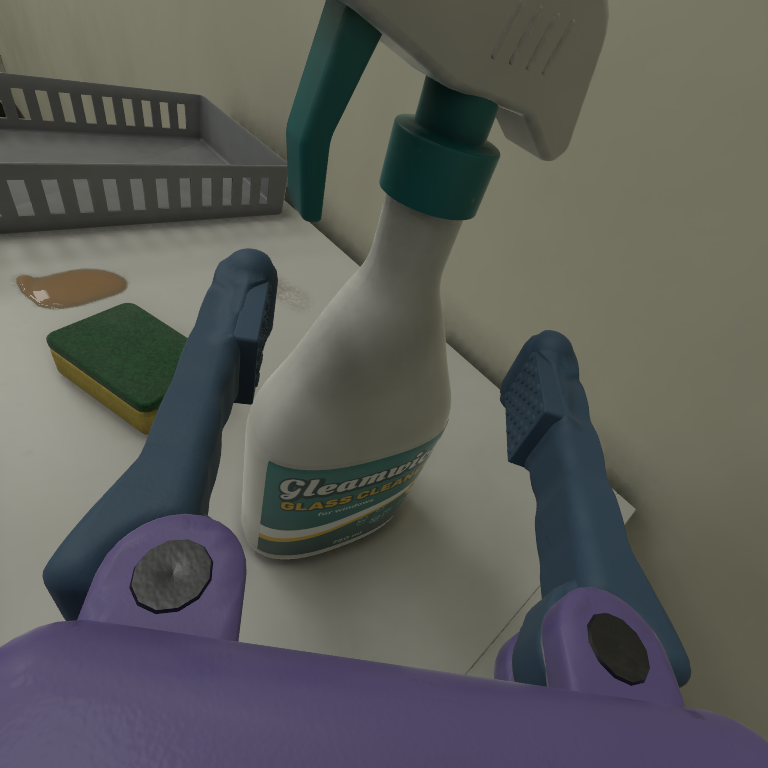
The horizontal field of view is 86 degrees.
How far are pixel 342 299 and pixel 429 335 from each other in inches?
1.39

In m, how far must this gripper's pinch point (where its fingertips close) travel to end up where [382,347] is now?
0.016

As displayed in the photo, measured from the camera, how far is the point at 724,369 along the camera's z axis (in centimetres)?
28.4

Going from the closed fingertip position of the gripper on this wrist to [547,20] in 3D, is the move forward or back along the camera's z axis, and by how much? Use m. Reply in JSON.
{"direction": "back", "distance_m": 0.036}

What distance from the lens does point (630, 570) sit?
0.247ft

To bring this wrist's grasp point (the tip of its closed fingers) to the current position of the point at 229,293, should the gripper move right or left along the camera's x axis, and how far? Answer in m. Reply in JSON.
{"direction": "left", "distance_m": 0.045}

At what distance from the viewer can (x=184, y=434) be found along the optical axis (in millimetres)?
72

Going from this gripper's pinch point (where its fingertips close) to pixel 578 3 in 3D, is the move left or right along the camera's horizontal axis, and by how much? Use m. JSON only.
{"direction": "right", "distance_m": 0.042}

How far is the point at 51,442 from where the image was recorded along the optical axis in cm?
25.7

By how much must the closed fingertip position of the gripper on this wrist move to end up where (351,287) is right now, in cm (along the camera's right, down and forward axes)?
(-1.7, -1.8, 1.7)

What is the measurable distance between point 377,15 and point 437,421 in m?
0.152

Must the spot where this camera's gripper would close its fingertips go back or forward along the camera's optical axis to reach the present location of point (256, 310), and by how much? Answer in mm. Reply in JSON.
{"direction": "back", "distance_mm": 31}

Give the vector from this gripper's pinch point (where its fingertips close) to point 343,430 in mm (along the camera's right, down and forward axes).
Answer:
(-21, 36, 34)

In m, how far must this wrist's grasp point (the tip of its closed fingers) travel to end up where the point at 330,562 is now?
0.174

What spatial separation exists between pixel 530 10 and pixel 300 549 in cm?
23.9

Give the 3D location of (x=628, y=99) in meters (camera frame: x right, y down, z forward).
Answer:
(0.164, -0.191, 0.277)

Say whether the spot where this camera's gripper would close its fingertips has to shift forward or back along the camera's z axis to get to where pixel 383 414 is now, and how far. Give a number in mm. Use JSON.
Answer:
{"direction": "forward", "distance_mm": 39}

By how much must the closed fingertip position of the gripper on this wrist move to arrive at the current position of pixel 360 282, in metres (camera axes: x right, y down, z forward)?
(-0.013, -0.019, 0.014)

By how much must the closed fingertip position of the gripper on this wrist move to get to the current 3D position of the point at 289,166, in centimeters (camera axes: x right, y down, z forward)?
(-3.0, -4.1, -2.4)

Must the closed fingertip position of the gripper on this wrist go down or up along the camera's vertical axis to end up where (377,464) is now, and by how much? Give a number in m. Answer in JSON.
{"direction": "down", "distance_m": 0.055}
